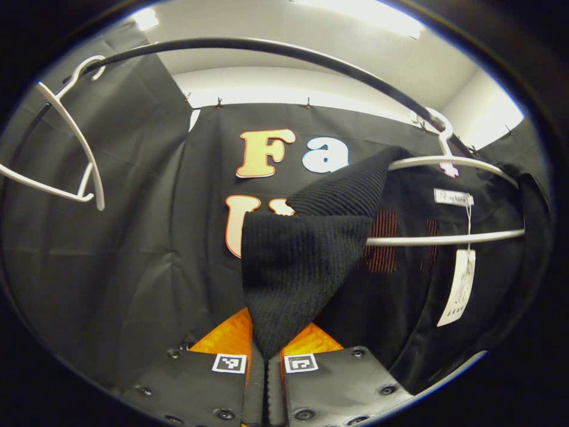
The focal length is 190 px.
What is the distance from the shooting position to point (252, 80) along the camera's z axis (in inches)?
46.12

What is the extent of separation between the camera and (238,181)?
0.903 metres

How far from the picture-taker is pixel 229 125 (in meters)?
0.975

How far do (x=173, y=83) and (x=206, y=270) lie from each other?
3.904ft

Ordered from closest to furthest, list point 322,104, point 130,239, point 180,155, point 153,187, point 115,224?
point 115,224 < point 130,239 < point 153,187 < point 180,155 < point 322,104

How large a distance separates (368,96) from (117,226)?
6.245 feet

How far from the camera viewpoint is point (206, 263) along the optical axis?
0.859 m

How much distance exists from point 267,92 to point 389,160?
1.290 m

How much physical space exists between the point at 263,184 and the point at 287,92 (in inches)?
33.79

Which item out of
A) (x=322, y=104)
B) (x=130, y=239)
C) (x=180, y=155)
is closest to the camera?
(x=130, y=239)

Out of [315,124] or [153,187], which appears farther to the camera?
[315,124]

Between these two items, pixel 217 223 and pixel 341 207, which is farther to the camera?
pixel 217 223

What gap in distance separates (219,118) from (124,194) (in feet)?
2.522

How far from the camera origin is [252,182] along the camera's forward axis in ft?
2.929

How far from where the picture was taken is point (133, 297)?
54.0cm

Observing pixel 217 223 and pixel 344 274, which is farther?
pixel 217 223

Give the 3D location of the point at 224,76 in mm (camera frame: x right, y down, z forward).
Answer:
(-497, -1435, 1229)

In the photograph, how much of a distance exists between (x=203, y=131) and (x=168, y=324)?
1224 millimetres

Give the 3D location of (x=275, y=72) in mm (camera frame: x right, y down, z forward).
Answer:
(-38, -1448, 1259)

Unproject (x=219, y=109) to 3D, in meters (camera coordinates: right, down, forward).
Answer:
(-0.400, -0.769, 1.000)

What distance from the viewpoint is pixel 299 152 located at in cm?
91.0

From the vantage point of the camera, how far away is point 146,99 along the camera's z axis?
524 millimetres

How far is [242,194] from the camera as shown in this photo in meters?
0.887
